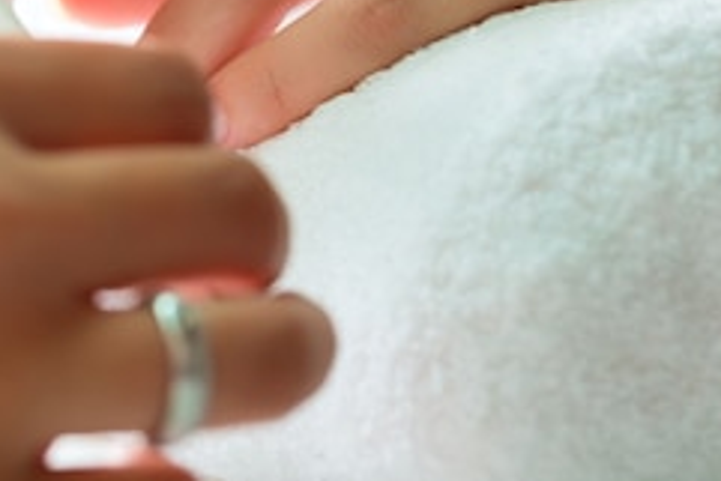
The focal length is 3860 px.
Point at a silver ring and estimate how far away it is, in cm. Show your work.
Position in the image: (180, 365)
Endpoints: (180, 297), (183, 434)
Apparent size = √((183 - 180)² + (434 - 297)²) = 137 px
Physical size ≈ 2.1 cm
Depth = focal length × physical size / apparent size = 3860 × 2.1 / 137 = 59.2 cm
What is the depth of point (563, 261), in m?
0.657
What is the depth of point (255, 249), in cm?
58.3
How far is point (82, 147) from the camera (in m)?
0.589
